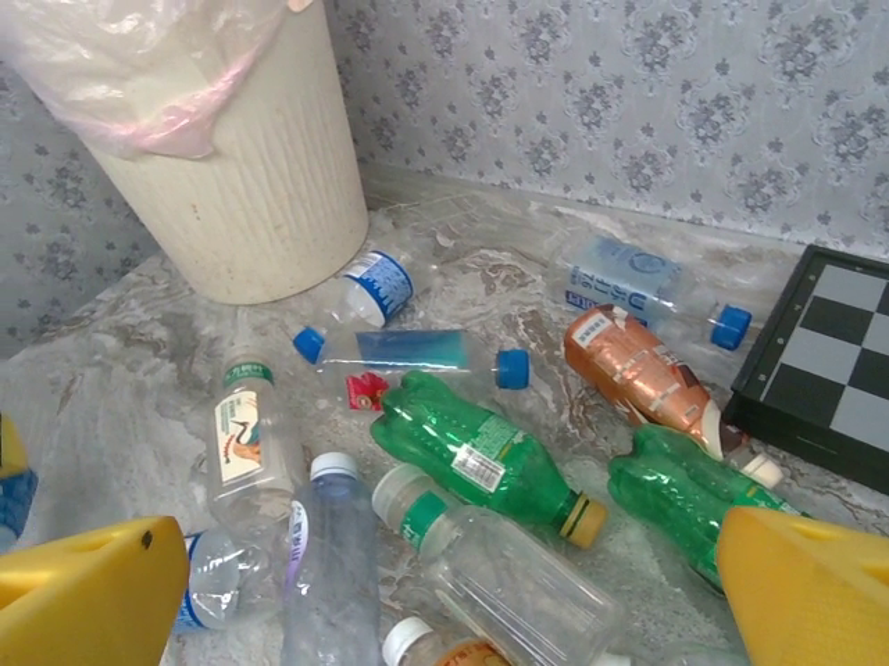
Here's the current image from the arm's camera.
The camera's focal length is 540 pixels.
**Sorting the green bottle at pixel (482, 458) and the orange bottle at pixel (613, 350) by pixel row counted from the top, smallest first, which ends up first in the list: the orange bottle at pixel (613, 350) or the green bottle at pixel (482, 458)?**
the orange bottle

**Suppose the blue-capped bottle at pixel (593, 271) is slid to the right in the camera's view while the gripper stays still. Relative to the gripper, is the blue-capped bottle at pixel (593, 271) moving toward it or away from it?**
away from it

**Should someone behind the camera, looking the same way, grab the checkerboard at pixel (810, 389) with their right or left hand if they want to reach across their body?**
left

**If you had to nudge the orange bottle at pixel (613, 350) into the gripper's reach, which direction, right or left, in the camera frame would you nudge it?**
left

